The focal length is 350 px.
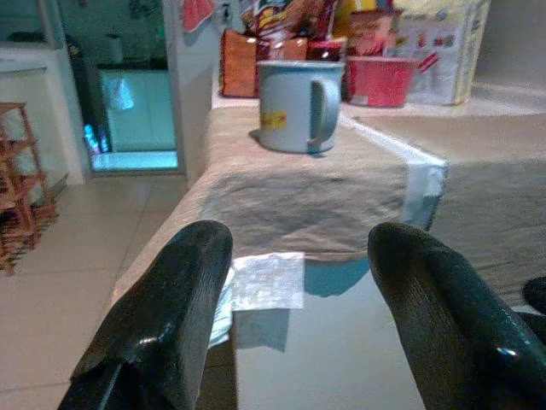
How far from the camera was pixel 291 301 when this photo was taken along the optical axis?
0.335 metres

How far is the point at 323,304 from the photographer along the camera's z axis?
401 millimetres

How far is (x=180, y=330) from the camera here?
0.060 metres

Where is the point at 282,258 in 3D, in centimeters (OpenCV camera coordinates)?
(0.7, 5.1, 33.4)

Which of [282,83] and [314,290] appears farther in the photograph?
[314,290]

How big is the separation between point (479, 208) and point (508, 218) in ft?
0.143

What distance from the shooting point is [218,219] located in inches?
11.81

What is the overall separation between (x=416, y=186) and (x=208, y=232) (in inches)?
11.13

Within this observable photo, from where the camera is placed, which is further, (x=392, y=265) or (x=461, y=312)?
(x=392, y=265)

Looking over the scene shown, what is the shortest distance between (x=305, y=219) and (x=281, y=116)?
97 mm

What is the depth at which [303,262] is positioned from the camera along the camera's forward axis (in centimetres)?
33.6

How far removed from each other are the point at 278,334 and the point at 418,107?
47.3cm

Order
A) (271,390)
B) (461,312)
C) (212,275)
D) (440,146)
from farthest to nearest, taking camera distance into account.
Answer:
1. (271,390)
2. (440,146)
3. (212,275)
4. (461,312)

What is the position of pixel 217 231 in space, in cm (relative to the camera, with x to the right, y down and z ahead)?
(-1.6, 0.7, 9.5)

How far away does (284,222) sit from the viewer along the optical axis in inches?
12.57

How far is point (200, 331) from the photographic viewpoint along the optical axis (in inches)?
2.82

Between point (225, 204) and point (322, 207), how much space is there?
0.284 feet

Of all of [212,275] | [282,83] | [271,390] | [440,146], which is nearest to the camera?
[212,275]

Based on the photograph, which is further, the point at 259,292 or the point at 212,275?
the point at 259,292

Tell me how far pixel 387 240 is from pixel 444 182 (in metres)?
0.277

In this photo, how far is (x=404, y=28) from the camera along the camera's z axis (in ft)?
2.126

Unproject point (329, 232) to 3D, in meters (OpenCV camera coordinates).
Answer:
(0.051, 0.026, 0.328)

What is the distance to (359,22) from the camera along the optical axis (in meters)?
0.613
